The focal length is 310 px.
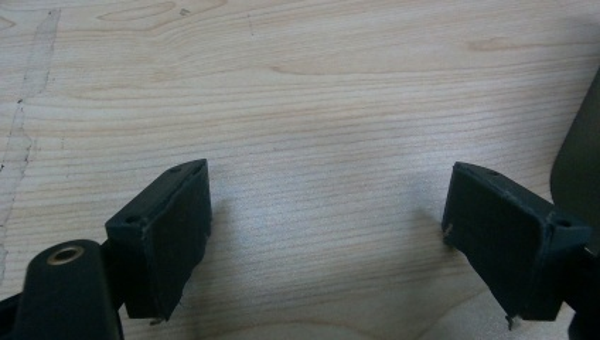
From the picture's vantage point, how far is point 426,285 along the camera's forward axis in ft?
0.379

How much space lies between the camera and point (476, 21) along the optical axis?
0.550ft

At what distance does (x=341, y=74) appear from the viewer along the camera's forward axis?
0.500ft

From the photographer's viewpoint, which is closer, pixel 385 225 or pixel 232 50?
pixel 385 225

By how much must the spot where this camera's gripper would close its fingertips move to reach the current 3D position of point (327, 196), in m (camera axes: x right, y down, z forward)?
(0.002, 0.003, 0.015)

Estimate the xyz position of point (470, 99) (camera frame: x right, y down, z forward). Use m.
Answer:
(0.082, -0.034, 0.147)

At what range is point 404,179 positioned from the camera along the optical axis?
5.17 inches

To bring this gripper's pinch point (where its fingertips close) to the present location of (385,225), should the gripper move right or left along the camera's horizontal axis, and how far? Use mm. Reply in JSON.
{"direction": "right", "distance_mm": 25}

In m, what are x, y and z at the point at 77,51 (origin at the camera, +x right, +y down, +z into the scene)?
(-0.115, -0.061, 0.156)

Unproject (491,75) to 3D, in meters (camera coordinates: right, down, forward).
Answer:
(0.096, -0.047, 0.153)

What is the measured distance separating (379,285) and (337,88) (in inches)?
3.55

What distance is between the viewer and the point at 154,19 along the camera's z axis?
0.166 metres

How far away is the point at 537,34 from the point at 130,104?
0.213 metres

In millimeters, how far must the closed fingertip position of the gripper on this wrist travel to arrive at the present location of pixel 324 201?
15

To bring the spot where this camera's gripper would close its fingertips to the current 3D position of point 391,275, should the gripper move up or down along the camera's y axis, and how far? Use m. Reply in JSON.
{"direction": "down", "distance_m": 0.033}

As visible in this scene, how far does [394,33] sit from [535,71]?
0.074 m

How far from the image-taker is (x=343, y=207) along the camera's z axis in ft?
0.414

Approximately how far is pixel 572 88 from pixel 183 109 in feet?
0.623

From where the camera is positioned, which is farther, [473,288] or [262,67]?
[262,67]

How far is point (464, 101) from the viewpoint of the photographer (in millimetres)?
147

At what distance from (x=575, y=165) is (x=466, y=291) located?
7.4 centimetres

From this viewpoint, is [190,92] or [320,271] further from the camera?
[190,92]

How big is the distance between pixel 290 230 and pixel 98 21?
15.4 centimetres

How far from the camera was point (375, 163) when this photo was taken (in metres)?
0.134

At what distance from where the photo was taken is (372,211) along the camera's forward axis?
0.126 meters
